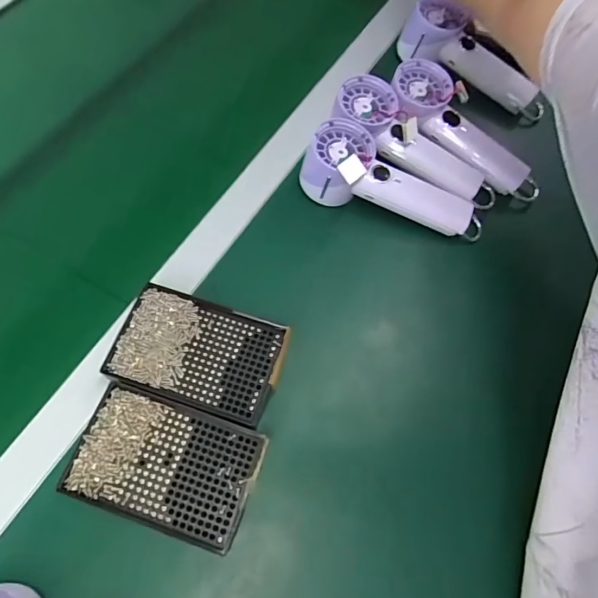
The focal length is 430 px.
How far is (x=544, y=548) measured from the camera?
0.994ft

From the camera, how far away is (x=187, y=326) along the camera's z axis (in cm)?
38.2

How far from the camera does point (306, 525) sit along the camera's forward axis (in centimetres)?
38.7

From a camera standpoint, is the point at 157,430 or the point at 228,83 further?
the point at 228,83

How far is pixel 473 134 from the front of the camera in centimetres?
45.9

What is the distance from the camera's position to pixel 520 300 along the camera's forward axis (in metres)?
0.434

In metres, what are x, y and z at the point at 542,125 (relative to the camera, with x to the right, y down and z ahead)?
(0.285, -0.204, 0.507)

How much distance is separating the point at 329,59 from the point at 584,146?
102.9 cm

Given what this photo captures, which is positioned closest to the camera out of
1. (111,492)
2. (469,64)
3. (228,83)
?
(111,492)

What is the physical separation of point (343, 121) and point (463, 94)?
13.7cm

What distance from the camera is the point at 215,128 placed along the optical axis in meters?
1.371

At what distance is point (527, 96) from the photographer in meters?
0.501

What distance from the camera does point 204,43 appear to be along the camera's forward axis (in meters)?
1.053

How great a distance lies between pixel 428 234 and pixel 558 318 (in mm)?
152

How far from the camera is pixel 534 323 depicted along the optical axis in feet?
1.422

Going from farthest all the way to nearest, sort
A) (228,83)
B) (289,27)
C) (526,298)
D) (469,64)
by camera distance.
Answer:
(228,83), (289,27), (469,64), (526,298)

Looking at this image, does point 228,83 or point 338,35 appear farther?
point 228,83

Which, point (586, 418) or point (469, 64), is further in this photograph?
point (469, 64)

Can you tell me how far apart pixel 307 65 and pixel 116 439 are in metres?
1.126

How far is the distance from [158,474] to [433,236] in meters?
0.337

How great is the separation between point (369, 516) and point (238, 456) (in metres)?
0.152

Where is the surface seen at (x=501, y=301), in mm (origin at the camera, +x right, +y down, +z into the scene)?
(203, 3, 436)

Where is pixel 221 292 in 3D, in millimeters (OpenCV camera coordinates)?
(-75, -7, 422)
